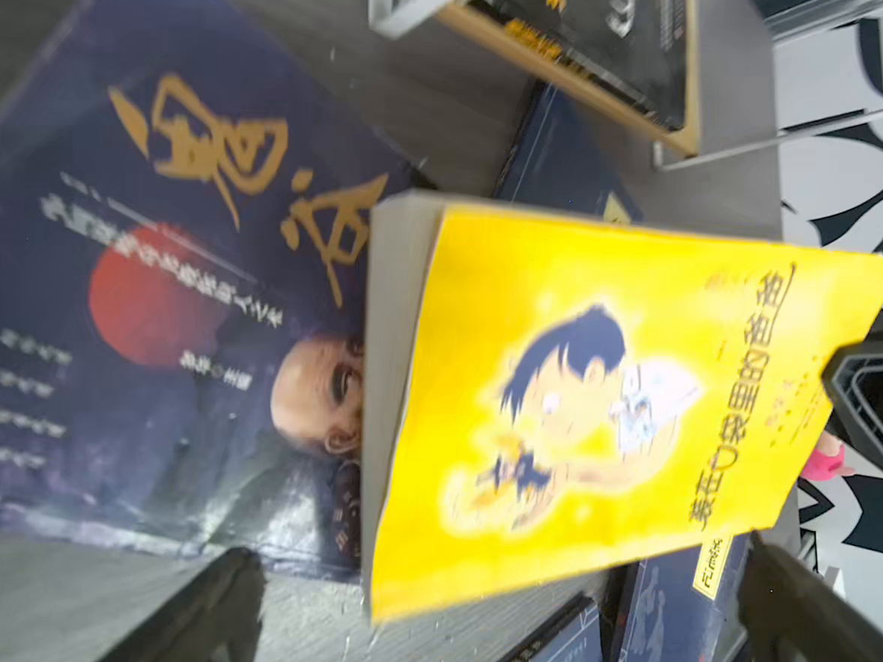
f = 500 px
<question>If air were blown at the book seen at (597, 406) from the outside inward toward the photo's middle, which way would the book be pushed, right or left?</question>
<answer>left</answer>
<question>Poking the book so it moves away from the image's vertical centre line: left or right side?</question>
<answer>left</answer>
